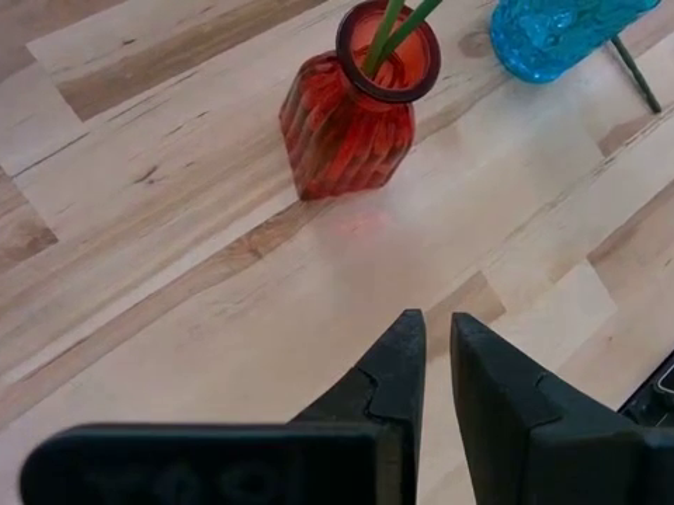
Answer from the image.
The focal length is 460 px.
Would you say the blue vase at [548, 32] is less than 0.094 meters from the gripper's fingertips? no
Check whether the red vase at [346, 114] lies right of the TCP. no
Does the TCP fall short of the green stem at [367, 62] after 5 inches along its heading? no
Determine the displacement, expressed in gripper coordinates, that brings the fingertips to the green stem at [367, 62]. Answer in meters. 0.022 meters to the left, 0.065 meters up and 0.079 meters forward
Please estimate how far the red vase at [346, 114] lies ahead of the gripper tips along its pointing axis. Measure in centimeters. 8.7 centimeters
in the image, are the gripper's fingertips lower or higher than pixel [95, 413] higher
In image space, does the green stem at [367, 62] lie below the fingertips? no
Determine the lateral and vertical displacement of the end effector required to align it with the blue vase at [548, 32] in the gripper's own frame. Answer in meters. 0.073 meters to the right and 0.087 meters up
